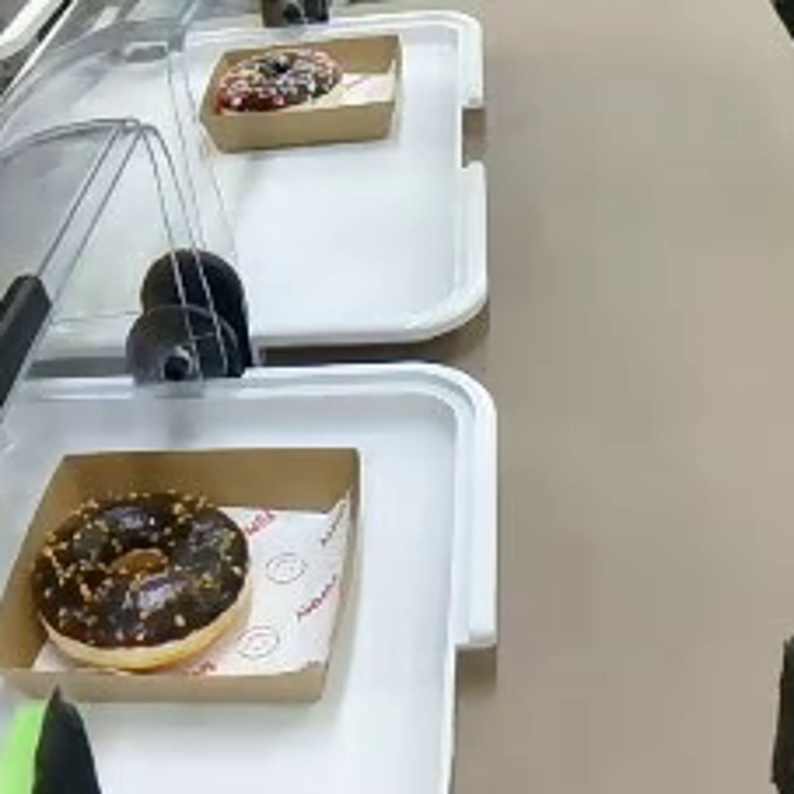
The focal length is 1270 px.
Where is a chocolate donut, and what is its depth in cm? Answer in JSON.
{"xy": [138, 578], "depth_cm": 51.9}
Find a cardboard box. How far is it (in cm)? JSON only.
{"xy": [288, 480], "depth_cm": 57.1}
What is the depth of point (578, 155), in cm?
84.2
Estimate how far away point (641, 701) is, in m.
0.470
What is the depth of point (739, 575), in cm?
51.7
